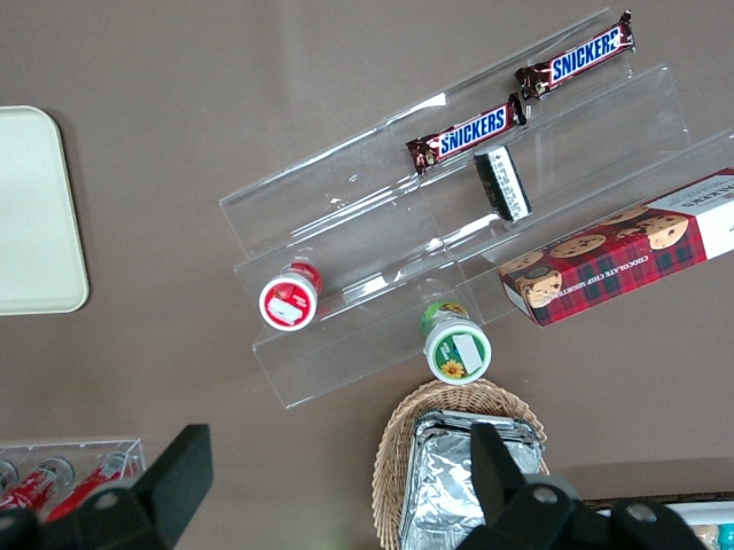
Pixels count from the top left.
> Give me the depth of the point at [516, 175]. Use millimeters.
roughly 428mm
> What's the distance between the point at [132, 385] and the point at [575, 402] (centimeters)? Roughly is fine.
roughly 61cm
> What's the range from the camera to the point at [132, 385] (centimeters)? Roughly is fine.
roughly 63cm
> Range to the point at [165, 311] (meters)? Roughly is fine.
roughly 0.60m
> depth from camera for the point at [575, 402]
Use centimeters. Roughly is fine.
roughly 63cm
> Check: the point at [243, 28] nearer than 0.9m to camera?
yes
